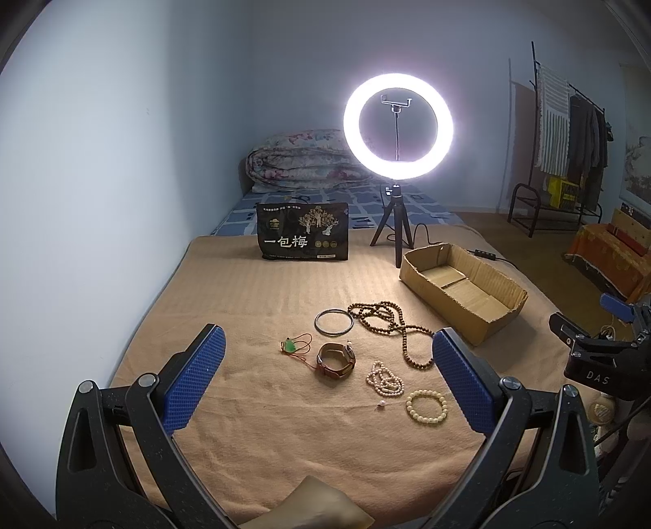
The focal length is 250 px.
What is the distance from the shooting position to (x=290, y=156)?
1226 millimetres

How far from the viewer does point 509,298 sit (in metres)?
0.428

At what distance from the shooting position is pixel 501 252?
1.336 m

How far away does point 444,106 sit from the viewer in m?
0.457

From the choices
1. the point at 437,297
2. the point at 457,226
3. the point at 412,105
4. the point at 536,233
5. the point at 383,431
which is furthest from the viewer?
the point at 536,233

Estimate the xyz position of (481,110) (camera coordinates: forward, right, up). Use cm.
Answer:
(152.8, 128.3, 121.5)

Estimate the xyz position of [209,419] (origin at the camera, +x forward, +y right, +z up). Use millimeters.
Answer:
(267, -162, -226)

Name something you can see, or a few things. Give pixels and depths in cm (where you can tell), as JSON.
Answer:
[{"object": "bed", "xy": [252, 293], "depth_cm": 52.2}, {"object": "pearl strand", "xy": [385, 379]}]

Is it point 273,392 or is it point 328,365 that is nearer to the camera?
point 273,392

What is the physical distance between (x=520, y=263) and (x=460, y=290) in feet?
3.746

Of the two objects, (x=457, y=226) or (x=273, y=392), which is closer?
(x=273, y=392)

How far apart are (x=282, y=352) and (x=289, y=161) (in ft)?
3.547

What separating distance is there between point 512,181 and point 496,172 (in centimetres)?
23.6

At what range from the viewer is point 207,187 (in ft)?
2.720

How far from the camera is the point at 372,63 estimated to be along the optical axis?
1.352m

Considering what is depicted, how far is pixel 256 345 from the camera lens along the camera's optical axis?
39.6 centimetres

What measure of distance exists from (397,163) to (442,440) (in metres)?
0.557

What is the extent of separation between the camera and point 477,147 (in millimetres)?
1694
